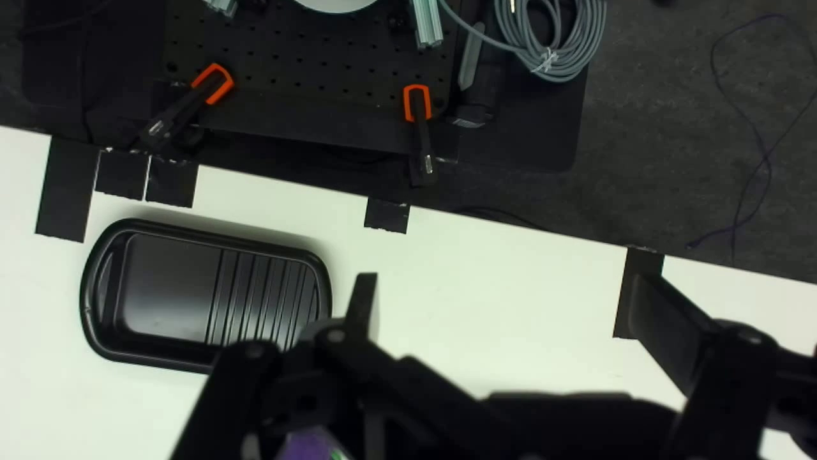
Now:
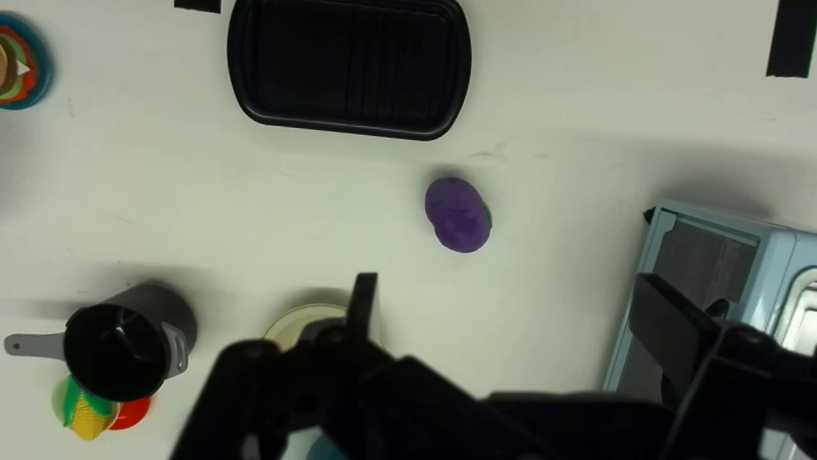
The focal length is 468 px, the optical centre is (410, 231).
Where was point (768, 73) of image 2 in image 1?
[614, 335]
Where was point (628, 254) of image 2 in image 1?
out of view
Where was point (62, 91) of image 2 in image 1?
out of view
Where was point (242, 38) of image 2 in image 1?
[97, 276]
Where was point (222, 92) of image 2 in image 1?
[73, 318]
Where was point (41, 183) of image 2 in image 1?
out of view
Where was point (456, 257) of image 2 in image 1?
out of view
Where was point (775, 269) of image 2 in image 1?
out of view
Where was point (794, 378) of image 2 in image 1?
on the gripper
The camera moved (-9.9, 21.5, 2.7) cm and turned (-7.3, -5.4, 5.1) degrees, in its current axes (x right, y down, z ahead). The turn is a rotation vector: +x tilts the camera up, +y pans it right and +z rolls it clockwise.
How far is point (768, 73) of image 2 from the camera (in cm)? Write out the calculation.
Match in image 1: (614, 335)
Lens distortion: small
With the camera's turn undone = (614, 335) rotated by (7.3, 5.4, -5.1) degrees = (671, 256)
Disparity in y = 256 - 73 = 183 px
Pixels from centre = 256 - 231 = 25 px
Depth = (focal length * move down - pixels from centre * move ahead) / disparity = (468 * 21.5 - 25 * 2.7) / 183 = (10062 - 67.5) / 183 = 9994.5 / 183 = 54.6 cm
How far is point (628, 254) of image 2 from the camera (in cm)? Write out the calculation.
Match in image 1: out of view, so can't triangulate
Depth by eye: about 58.4 cm
